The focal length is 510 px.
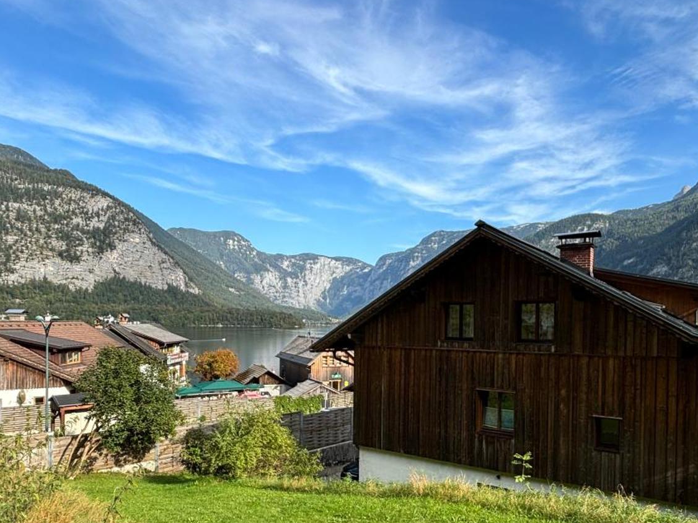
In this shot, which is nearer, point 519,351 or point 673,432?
point 673,432

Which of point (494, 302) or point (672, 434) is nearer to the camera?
point (672, 434)

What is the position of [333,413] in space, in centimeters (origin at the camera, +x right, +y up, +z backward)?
(-65, -730, -2304)

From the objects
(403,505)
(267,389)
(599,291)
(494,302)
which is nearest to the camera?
(403,505)

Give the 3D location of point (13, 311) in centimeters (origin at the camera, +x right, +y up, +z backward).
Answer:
(-1480, -254, -2390)

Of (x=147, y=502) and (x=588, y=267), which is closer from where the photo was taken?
(x=147, y=502)

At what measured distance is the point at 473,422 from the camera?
13825mm

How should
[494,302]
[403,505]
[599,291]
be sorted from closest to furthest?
[403,505] → [599,291] → [494,302]

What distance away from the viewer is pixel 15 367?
33.3 metres

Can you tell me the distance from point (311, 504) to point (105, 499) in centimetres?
528

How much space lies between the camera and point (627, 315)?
1159 cm

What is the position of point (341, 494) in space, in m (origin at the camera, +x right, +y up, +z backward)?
(-0.15, -5.61, -11.39)

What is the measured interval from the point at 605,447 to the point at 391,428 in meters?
6.61

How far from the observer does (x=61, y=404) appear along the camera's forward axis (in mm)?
26025

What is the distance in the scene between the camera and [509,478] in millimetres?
12765

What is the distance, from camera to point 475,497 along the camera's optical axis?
9.59 m

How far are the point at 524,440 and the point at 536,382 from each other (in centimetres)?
160

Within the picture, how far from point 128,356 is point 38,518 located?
50.1 ft

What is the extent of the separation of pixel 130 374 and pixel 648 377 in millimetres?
17403

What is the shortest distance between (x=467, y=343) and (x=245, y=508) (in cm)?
750

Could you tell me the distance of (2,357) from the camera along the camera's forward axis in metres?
33.3

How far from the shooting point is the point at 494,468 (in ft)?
43.2

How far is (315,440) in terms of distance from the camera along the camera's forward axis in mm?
22053
